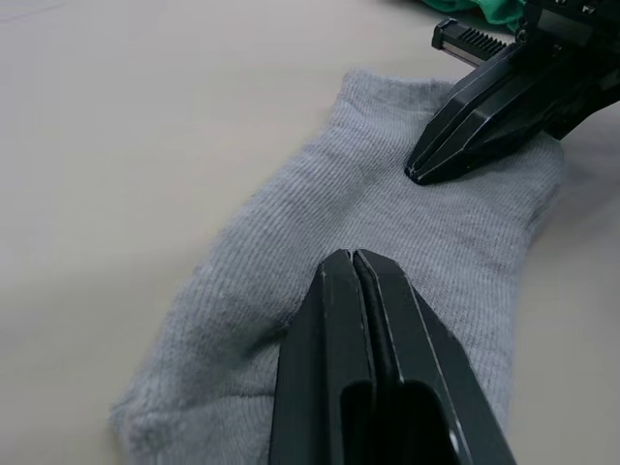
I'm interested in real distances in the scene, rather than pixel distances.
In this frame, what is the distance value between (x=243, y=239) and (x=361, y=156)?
5.9 cm

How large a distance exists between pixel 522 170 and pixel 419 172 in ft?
0.145

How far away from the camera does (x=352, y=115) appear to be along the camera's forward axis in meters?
0.146

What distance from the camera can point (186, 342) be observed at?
7.1 cm

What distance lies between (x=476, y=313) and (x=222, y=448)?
0.066 metres

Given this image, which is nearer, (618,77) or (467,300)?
(467,300)

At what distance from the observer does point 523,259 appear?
0.382 feet

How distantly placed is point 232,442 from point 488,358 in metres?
0.058

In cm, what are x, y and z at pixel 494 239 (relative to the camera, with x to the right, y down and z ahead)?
(5.8, 0.3, 11.8)

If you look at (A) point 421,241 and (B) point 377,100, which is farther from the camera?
(B) point 377,100

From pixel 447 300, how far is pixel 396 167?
57 millimetres

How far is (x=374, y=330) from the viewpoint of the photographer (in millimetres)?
65

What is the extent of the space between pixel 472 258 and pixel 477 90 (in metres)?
0.074

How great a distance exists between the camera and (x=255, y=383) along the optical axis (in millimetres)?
75

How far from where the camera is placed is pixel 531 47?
149 millimetres

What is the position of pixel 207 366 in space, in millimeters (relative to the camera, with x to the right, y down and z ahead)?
(-19, 25, 71)

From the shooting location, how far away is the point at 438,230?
119 mm

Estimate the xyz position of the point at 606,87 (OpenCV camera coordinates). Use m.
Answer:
(0.115, -0.056, 0.145)

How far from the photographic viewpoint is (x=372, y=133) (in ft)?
0.460

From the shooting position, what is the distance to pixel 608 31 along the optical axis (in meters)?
0.130

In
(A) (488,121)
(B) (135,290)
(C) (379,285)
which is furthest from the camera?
(A) (488,121)

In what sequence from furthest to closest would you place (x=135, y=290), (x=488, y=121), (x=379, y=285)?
(x=488, y=121) → (x=135, y=290) → (x=379, y=285)
